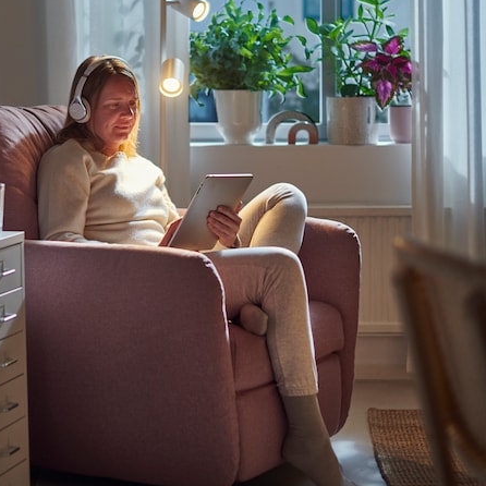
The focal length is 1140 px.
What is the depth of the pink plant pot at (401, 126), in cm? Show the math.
Edges: (400, 105), (400, 143)
Physical size: about 13.9 cm
Size in pixels = 143 - 105 = 38 px
Distance = focal length * physical size / size in pixels = 1140 * 13.9 / 38 = 417.0 cm
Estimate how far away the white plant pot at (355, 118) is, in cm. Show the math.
Edges: (327, 121), (376, 121)
Physical size: about 17.7 cm
Size in pixels = 376 - 327 = 49 px
Distance = focal length * physical size / size in pixels = 1140 * 17.7 / 49 = 411.8 cm
